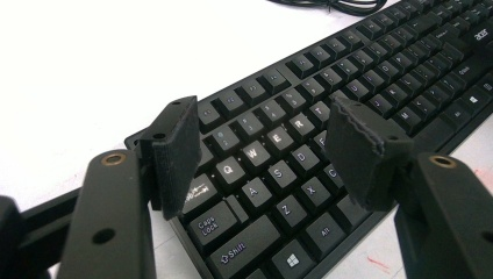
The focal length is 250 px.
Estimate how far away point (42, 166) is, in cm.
15.7
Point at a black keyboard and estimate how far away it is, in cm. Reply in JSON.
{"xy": [271, 223], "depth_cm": 13.4}
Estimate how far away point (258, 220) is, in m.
0.134
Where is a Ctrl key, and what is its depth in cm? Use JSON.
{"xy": [230, 262], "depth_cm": 12.3}
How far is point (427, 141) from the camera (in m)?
0.170
